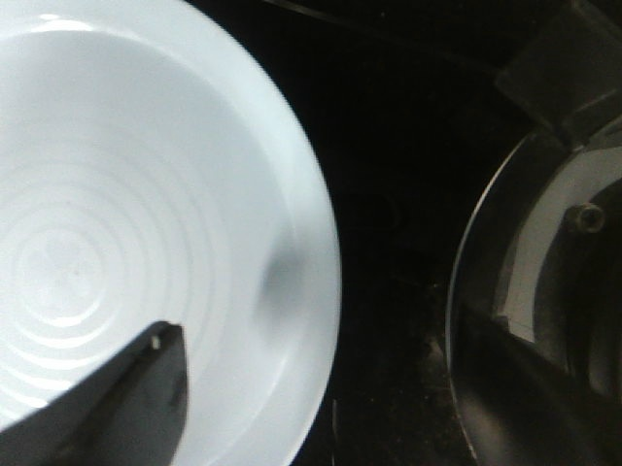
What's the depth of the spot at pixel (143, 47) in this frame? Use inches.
The spot at pixel (143, 47) sits about 5.9in away.
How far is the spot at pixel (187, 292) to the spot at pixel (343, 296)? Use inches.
Close to 2.0in.
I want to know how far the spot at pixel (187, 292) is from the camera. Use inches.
6.2in.
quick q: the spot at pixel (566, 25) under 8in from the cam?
yes
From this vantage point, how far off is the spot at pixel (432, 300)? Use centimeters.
I'd say 15.4cm.
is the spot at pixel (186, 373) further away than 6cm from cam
yes
